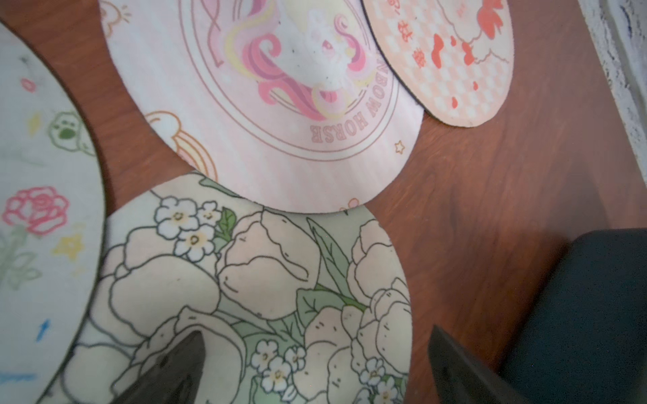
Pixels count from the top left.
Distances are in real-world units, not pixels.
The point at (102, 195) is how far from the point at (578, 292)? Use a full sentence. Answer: The Euclidean distance from the point at (578, 292) to the point at (102, 195) measures 30.4 cm.
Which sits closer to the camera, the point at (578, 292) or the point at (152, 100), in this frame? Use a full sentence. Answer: Looking at the point at (578, 292) and the point at (152, 100), what sits nearer the lens is the point at (152, 100).
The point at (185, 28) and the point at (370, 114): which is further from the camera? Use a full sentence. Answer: In this photo, of the point at (185, 28) and the point at (370, 114), the more distant one is the point at (370, 114).
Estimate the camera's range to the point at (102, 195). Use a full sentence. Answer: The range from the camera to the point at (102, 195) is 8.3 cm.
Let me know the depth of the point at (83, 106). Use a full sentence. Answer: The point at (83, 106) lies at roughly 8.3 cm from the camera.
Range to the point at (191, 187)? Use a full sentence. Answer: From the look of it, the point at (191, 187) is 9.5 cm from the camera.
